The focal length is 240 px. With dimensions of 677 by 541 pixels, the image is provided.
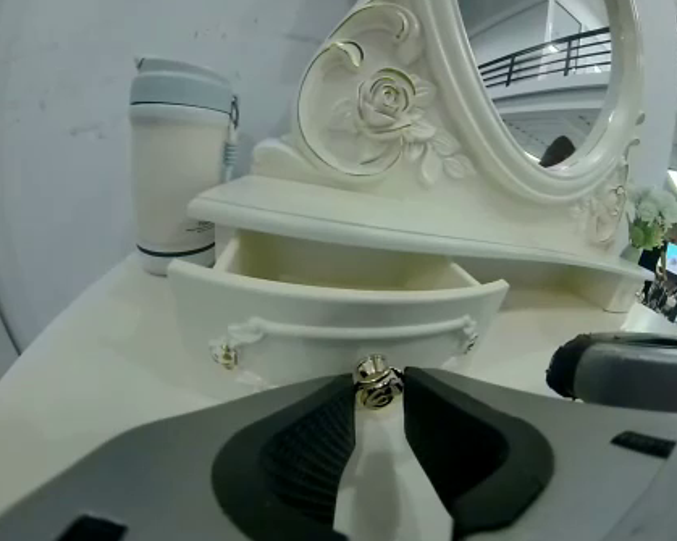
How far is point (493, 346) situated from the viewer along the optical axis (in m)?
0.20

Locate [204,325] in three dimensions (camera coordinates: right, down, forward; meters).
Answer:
(-0.065, 0.027, 0.114)

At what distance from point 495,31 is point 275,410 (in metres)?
5.50

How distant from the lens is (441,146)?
0.24 meters

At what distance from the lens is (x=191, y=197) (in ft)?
0.64

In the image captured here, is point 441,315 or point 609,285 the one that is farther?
point 609,285

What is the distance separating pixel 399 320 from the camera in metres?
0.11

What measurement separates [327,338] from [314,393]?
0.03m

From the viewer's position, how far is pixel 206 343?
118 mm

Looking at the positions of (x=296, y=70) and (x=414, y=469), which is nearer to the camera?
(x=414, y=469)

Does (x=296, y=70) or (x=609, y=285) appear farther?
(x=609, y=285)

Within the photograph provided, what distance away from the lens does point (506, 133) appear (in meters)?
0.22

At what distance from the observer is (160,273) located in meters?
0.21

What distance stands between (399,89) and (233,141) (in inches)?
6.70

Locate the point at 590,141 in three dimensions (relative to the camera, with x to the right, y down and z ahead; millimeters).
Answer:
(470, -242, 272)

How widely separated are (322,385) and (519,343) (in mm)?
212

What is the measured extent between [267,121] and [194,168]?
0.378ft

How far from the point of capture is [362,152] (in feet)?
0.77

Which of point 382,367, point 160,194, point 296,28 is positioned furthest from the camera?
point 296,28

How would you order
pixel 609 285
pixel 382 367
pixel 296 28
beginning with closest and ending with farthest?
pixel 382 367, pixel 296 28, pixel 609 285

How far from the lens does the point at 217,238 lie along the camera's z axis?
15.6 centimetres

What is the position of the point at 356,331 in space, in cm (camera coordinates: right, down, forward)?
(0.8, 2.8, 11.0)

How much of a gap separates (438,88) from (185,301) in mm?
292
